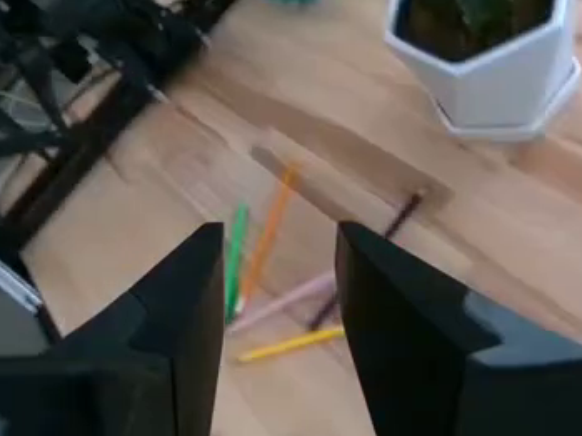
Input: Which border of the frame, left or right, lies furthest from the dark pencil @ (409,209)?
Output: Left
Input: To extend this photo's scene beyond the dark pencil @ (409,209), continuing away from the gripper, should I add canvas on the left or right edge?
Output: Right
